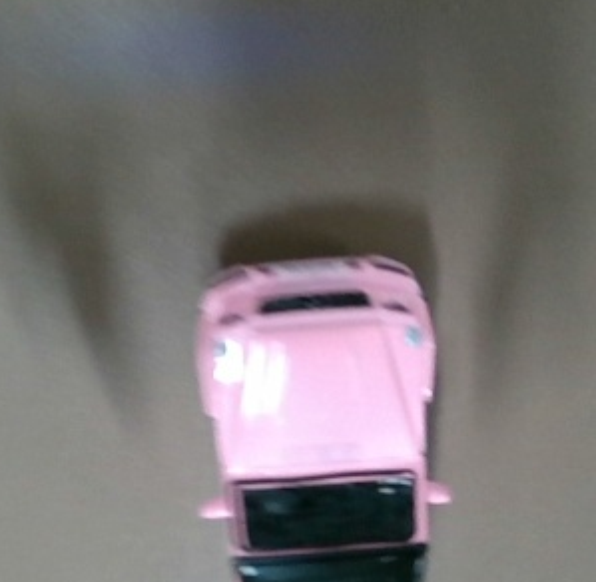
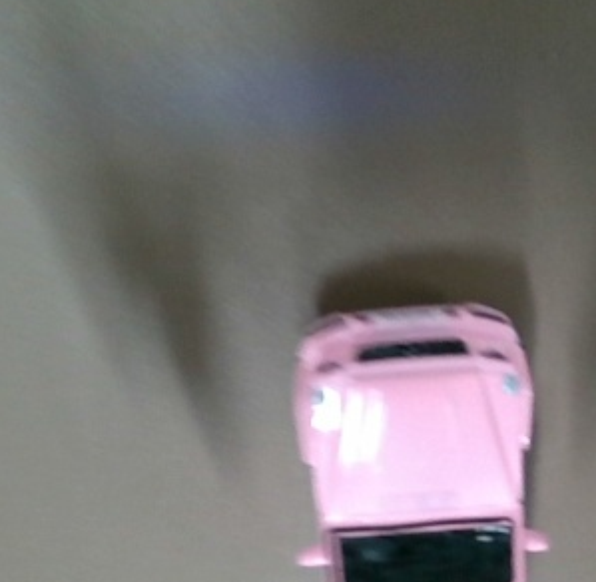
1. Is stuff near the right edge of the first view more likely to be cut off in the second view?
yes
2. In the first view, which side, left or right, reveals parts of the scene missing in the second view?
right
